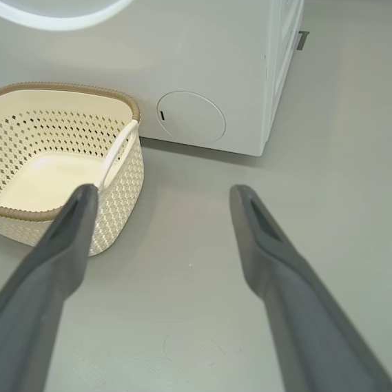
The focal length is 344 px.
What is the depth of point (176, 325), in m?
0.43
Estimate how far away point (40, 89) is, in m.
0.56
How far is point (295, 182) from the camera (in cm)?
53.8
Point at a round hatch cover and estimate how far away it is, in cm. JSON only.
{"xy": [190, 117], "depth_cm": 53.3}
